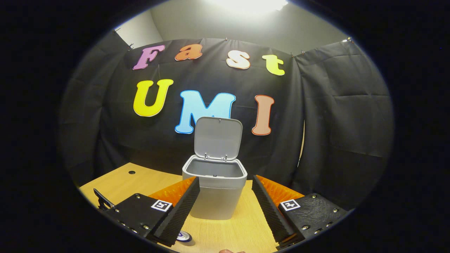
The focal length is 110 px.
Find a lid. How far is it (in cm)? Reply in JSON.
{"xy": [218, 130], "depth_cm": 44.0}
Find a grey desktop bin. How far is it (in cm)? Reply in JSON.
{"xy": [213, 164], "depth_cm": 45.6}
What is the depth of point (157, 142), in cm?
63.8
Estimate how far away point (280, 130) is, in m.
0.739
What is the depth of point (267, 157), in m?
0.754
